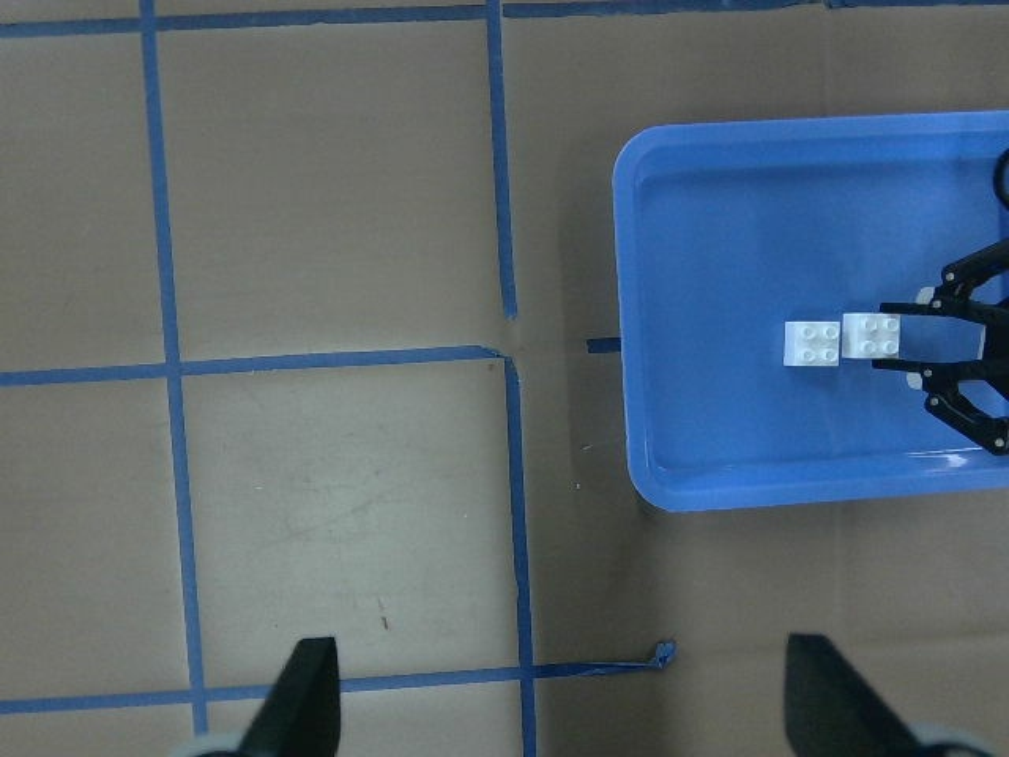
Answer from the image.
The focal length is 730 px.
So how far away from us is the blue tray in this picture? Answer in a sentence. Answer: That's 53.2 cm.
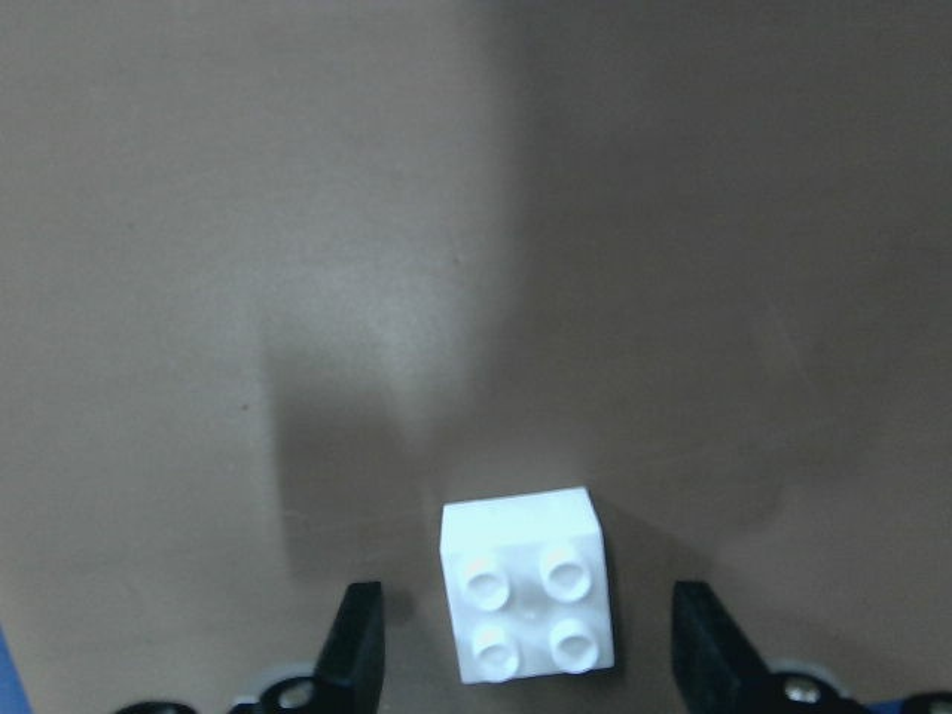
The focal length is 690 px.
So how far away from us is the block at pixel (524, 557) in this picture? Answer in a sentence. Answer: That's 14.2 cm.
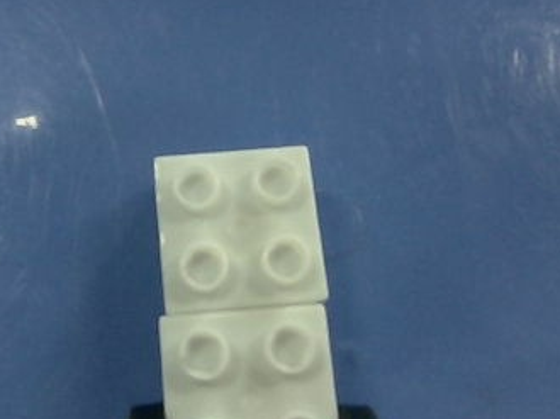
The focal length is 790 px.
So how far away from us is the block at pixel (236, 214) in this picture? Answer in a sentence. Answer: That's 15.8 cm.
